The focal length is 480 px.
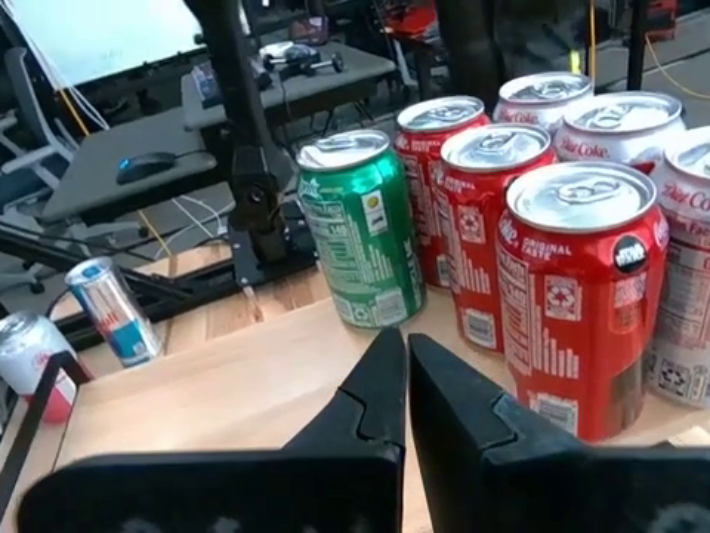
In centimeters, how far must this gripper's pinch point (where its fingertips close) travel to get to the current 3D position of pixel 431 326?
21.6

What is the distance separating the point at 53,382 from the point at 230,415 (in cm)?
12.2

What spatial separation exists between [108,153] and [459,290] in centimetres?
117.4

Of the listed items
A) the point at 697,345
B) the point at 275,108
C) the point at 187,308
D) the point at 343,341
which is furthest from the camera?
the point at 275,108

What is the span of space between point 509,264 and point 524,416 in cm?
13.0

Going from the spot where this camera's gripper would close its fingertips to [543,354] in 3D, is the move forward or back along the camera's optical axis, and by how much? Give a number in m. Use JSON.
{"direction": "forward", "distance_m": 0.089}

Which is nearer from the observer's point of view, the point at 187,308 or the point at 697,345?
the point at 697,345

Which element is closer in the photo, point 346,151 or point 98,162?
point 346,151

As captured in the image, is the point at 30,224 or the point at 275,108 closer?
the point at 275,108

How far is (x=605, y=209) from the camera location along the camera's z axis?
0.552 feet

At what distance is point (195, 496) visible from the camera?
0.035 metres

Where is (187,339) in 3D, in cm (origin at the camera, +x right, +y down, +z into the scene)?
(-21.4, 9.4, 61.9)

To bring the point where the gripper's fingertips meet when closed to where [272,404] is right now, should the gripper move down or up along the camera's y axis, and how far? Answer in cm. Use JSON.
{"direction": "down", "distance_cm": 6.7}

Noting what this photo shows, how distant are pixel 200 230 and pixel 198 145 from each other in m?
1.882

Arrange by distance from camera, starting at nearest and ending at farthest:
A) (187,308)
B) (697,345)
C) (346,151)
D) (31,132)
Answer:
(697,345) → (346,151) → (187,308) → (31,132)

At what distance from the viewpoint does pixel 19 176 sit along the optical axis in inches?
95.76

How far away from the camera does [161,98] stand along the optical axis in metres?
2.927

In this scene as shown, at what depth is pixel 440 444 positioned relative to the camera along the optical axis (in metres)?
0.075

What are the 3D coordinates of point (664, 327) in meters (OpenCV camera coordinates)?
(0.140, 0.028, 0.211)

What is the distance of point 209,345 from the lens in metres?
0.361

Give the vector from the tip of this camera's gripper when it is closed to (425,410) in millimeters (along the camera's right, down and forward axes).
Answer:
(-2, 7, -25)

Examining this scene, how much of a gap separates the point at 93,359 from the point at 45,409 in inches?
14.61

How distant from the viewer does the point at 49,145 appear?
8.002ft

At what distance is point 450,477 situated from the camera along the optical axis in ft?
0.232

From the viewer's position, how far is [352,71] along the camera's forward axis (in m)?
1.012

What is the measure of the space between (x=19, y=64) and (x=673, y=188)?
2.996m

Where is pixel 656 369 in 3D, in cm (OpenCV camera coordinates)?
(14.7, 5.0, 22.7)
